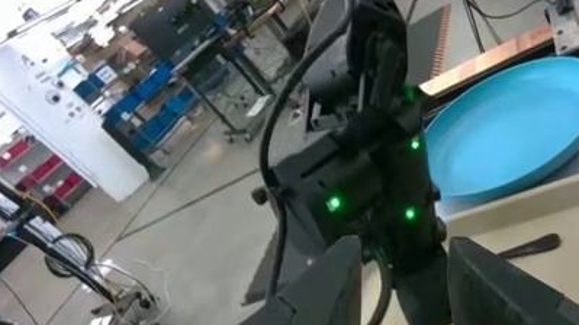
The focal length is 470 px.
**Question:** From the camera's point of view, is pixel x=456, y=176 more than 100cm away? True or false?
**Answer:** False

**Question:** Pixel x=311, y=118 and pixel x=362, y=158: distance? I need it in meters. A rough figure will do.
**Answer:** About 0.06m

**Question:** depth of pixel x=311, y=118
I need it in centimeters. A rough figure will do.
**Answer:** About 36cm

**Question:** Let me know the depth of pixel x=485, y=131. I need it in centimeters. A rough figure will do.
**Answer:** About 61cm

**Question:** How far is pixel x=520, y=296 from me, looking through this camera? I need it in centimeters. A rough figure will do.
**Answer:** About 7cm

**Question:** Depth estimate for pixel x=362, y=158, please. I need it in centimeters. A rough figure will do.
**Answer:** About 33cm

